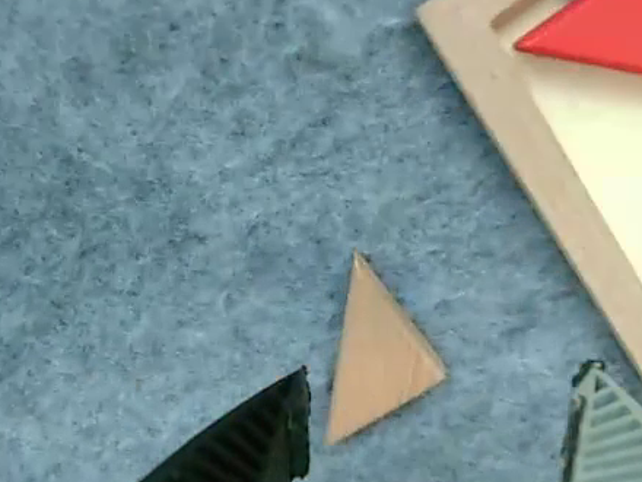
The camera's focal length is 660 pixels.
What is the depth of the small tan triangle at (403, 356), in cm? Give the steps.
Physical span ~ 2.4 cm
Edge pixels: (339, 347), (443, 363)
Span in pixels = sqrt((443 - 339)**2 + (363 - 347)**2) = 105 px
Distance from the camera = focal length * physical span / span in pixels = 660 * 2.4 / 105 = 15.1 cm
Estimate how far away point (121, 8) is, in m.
0.133
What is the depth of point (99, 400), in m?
0.166
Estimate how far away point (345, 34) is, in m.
0.133
